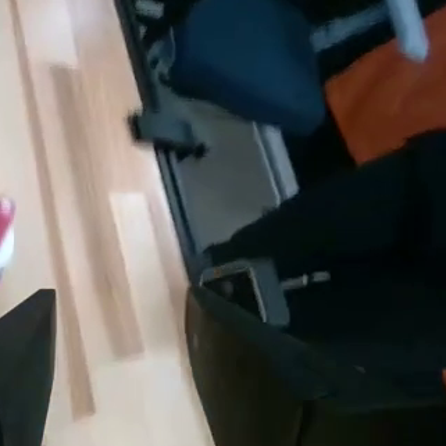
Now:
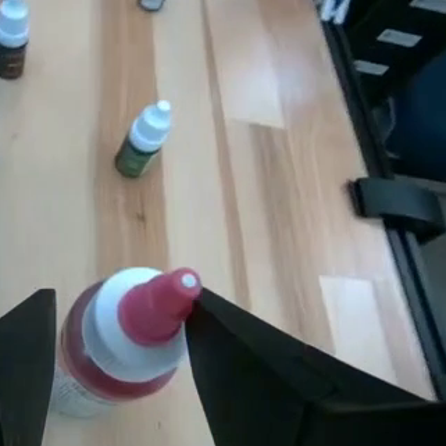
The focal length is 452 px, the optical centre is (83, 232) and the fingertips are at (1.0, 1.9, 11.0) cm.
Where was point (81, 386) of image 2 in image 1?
out of view
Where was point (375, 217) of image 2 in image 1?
[148, 143]
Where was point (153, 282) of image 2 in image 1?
out of view
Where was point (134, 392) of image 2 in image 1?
out of view
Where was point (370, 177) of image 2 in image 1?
[144, 111]
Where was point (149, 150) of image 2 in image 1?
out of view
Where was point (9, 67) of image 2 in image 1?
out of view
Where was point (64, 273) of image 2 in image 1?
out of view
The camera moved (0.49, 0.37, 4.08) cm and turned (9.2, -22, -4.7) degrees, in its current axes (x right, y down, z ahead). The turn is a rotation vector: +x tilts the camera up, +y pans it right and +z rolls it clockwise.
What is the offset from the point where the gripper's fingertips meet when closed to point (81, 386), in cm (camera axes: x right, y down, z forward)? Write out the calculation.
Match in image 1: out of view, so can't triangulate
Depth by eye ≈ 12.7 cm
Right of the camera = (x − centre x) × depth / focal length = (81 − 83) × 12.7 / 452 = -0.1 cm
Down from the camera = (y − centre y) × depth / focal length = (386 − 232) × 12.7 / 452 = 4.3 cm
Offset = (right, down, depth) − fingertips = (-0.1, 4.3, 12.7) − (1.0, 1.9, 11.0) = (-1.1, 2.4, 1.7) cm
Between the fingers? no
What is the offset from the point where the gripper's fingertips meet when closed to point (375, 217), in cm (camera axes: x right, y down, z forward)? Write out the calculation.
Match in image 1: (148, 143)
Lens distortion: small, but the shift is too small to rely on once the turn is undone
Depth by eye ≈ 27.5 cm
Right of the camera ≈ 18.0 cm
Down from the camera ≈ -0.9 cm
Offset = (right, down, depth) − fingertips = (18.0, -0.9, 27.5) − (1.0, 1.9, 11.0) = (17.0, -2.8, 16.5) cm
Between the fingers? no
